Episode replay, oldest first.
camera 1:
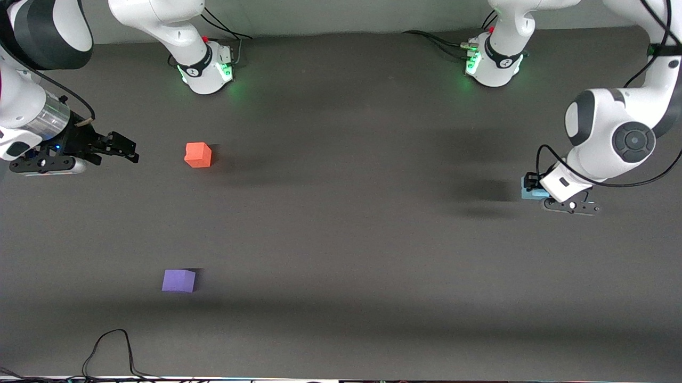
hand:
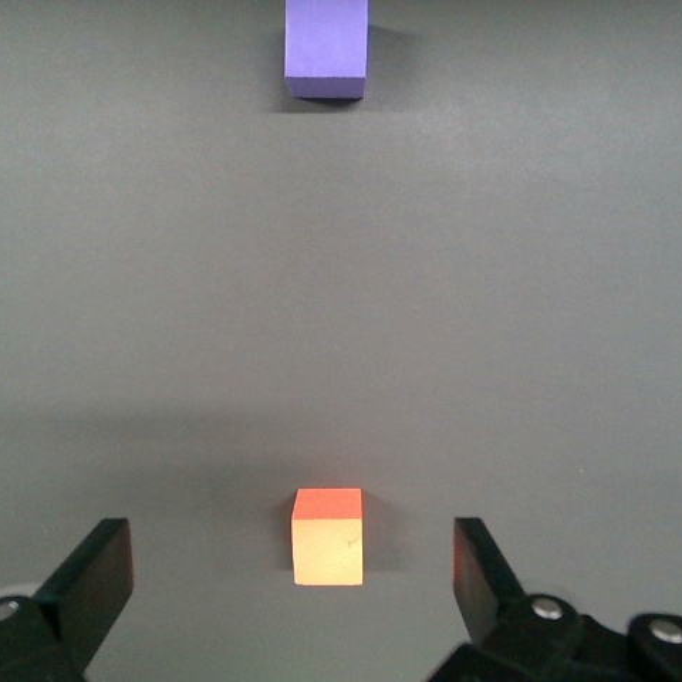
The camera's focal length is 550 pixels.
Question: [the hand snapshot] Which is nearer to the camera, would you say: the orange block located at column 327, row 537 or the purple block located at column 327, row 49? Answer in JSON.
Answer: {"result": "purple block"}

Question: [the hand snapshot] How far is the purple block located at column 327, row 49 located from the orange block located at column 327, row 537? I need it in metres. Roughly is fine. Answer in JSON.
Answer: {"result_m": 0.39}

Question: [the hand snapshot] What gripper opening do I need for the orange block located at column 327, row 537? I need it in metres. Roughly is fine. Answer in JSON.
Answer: {"result_m": 0.06}

